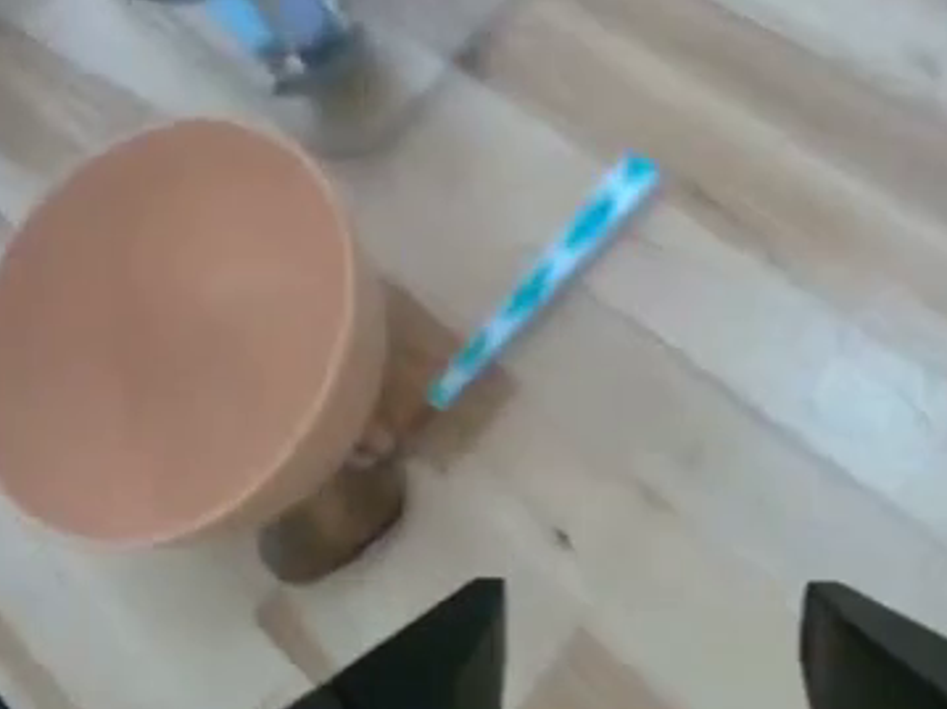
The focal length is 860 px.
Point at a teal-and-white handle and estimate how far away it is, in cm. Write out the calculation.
Position in the image: (631, 183)
Edge pixels: (430, 400), (650, 162)
Span in the image = √((650 − 430)² + (400 − 162)²) = 324 px
Actual span ≈ 12.0 cm
Depth = focal length × actual span ÷ span in the image = 860 × 12.0 ÷ 324 = 31.9 cm
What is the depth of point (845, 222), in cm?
30.1
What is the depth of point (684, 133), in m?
0.325
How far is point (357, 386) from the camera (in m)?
0.273
